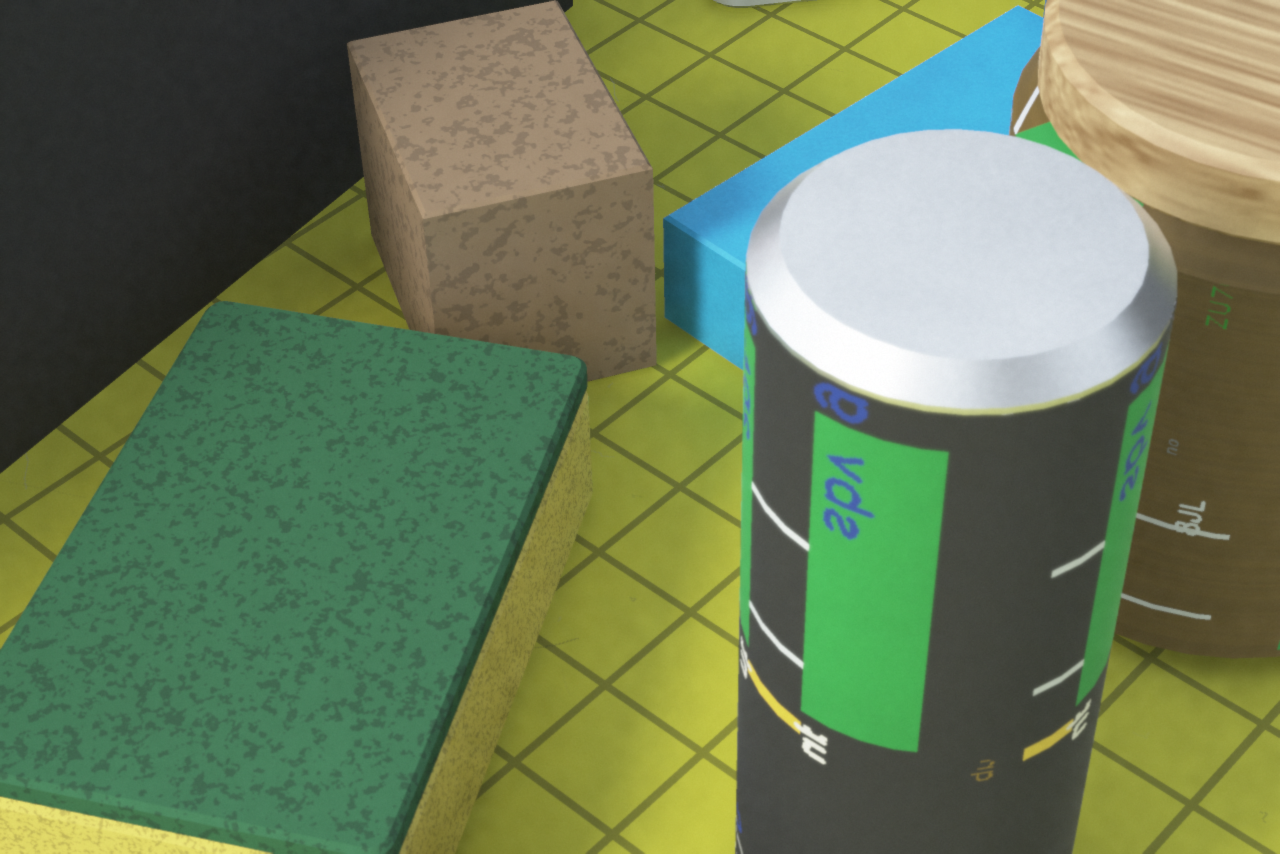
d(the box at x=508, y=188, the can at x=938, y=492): 17 cm
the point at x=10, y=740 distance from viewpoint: 35 cm
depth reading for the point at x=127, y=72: 43 cm
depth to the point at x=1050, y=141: 36 cm
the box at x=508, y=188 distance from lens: 42 cm
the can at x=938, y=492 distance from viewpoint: 27 cm
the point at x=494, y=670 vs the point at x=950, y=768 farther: The point at x=494, y=670
